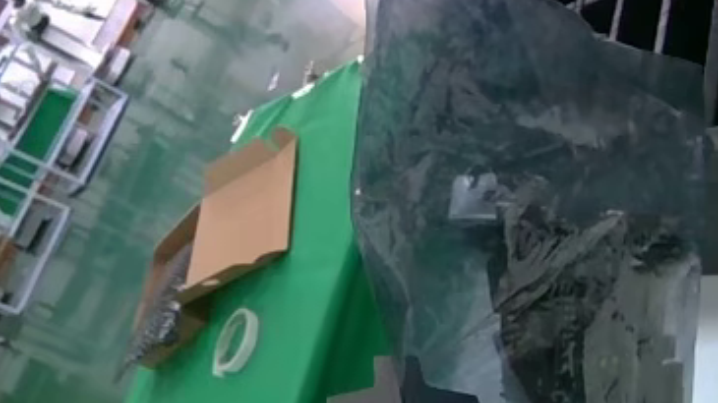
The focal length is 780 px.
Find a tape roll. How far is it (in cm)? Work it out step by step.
Pixel: (227, 360)
Endpoints: (219, 376), (251, 313)
Size in pixels = √((251 − 219)² + (376 − 313)²) = 71 px
Physical size ≈ 9.4 cm
Distance = focal length × physical size / size in pixels = 780 × 9.4 / 71 = 103.3 cm
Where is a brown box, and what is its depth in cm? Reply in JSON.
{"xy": [237, 227], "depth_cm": 117.4}
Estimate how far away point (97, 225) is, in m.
5.604
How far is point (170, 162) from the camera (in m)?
4.921
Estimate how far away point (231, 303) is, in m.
1.138
